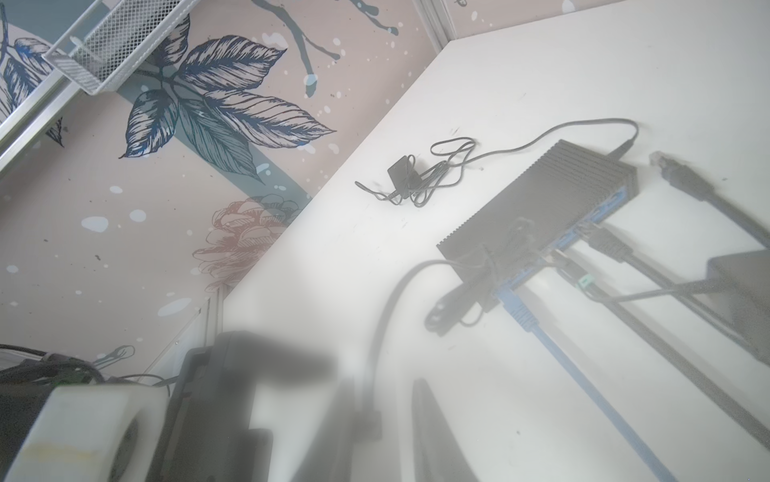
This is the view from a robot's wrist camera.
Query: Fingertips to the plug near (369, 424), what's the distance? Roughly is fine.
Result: 1 cm
